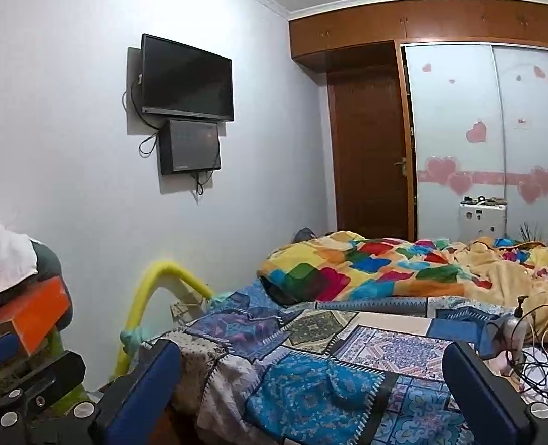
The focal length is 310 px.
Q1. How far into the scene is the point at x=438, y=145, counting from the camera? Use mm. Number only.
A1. 2158

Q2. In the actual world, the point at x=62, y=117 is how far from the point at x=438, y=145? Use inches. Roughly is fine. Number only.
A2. 96

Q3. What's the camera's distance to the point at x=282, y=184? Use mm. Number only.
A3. 2532

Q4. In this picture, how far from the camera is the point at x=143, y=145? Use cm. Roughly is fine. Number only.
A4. 139

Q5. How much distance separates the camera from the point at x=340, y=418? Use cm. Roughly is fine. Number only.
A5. 51

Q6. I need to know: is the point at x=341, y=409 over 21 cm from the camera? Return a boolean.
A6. True

